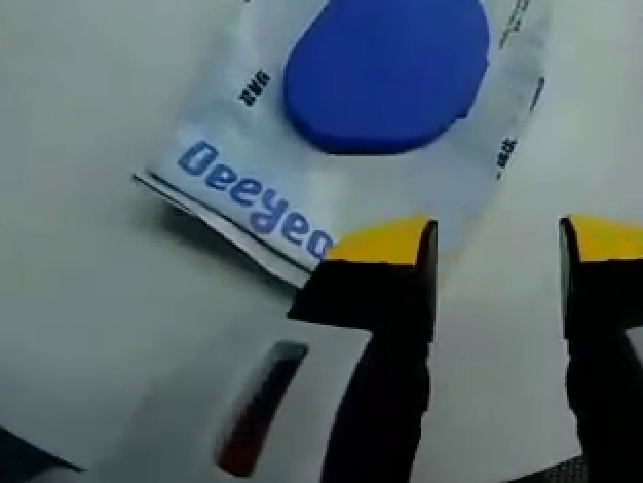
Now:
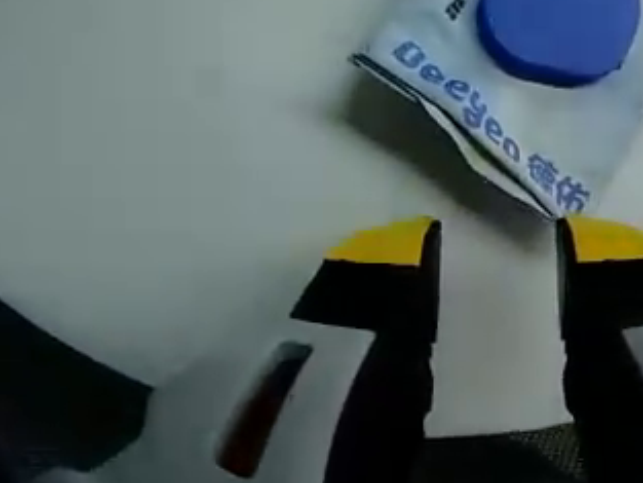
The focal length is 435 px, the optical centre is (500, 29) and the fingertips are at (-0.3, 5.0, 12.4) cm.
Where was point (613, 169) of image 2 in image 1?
[462, 241]
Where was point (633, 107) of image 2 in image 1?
[483, 162]
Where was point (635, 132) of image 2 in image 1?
[487, 191]
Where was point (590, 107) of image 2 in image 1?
[429, 171]
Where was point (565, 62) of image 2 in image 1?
[389, 127]
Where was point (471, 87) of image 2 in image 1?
[265, 185]
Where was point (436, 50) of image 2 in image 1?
[232, 145]
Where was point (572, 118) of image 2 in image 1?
[406, 187]
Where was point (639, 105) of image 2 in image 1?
[490, 158]
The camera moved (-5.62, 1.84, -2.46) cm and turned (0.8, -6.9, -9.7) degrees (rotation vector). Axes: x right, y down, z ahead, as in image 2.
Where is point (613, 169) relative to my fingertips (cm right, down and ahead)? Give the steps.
Match in image 1: (462, 241)
Lens distortion: too large to triangulate
Depth by eye ≈ 16.8 cm
Right of the camera ≈ 4.6 cm
Down from the camera ≈ 5.7 cm
From the fingertips = (right, down, depth) − fingertips = (4.6, 5.7, 16.8) − (-0.3, 5.0, 12.4) = (4.9, 0.7, 4.4) cm
Would closing now pinch that exact spot? no
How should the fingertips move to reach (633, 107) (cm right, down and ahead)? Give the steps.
Match in image 1: (483, 162)
Lens distortion: small
Without the rotation = (483, 162) rotated by (-0.8, 6.9, 9.7) degrees = (512, 168)
Disparity in x = 512 − 633 = -121 px
Pixels from centre = 512 − 500 = 12 px
Depth = (focal length × move right − pixels from centre × move ahead) / disparity = (435 × (-5.62) − 12 × (-2.46)) / (-121) = (-2444.7 − (-29.52)) / (-121) = -2415.18 / (-121) = 20.0 cm
Right of the camera ≈ 6.4 cm
Down from the camera ≈ 3.7 cm
From the fingertips = (right, down, depth) − fingertips = (6.4, 3.7, 20.0) − (-0.3, 5.0, 12.4) = (6.7, -1.3, 7.6) cm
Would closing now pinch that exact spot? no
